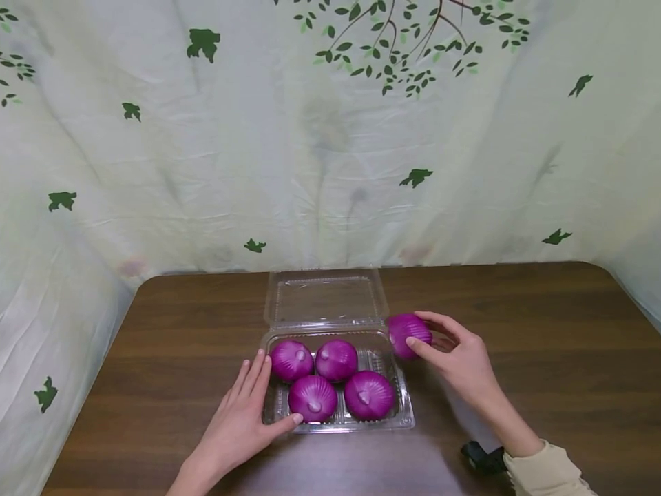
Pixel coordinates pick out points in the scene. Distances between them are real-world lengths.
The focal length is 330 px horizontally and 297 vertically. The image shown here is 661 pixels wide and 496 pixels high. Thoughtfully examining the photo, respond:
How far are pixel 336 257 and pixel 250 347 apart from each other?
26.3cm

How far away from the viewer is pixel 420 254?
712 mm

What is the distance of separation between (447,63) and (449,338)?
42.5 cm

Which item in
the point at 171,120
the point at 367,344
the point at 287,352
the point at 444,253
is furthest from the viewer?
the point at 444,253

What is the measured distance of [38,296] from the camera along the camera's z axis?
0.477 meters

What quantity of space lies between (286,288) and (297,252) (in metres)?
0.088

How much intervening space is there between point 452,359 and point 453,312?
0.832 feet

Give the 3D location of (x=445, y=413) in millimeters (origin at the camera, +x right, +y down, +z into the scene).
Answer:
(175, 280, 518)

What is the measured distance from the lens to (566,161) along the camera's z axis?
54.2 cm

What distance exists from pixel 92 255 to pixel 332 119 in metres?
0.549

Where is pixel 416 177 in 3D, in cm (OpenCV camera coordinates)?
(14.5, -13.3, 57.0)

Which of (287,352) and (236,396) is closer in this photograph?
(236,396)

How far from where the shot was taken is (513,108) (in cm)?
46.5

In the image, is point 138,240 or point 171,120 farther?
point 138,240

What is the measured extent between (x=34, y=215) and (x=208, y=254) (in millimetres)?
299

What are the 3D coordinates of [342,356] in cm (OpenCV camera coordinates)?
(1.9, 19.1, 52.8)

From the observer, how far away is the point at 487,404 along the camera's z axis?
1.329 feet

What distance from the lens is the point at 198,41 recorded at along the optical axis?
38.6 centimetres

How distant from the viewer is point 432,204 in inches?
23.81

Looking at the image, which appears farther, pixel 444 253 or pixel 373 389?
pixel 444 253

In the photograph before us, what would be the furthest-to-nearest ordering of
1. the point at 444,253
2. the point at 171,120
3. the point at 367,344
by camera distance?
the point at 444,253 → the point at 367,344 → the point at 171,120

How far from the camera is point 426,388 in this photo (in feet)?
1.792

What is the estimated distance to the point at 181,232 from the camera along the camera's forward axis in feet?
2.101
